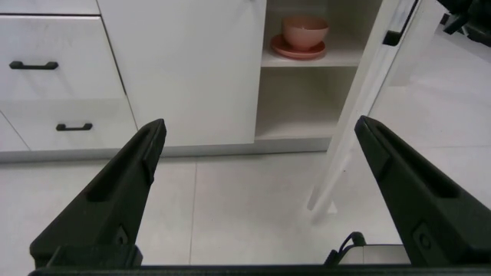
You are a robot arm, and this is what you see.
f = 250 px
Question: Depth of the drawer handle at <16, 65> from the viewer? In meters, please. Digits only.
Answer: 0.628

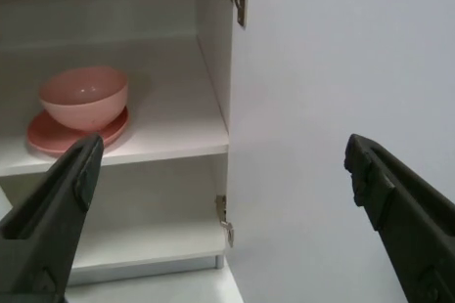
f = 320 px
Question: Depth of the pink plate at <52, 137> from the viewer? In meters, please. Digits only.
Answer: 0.513

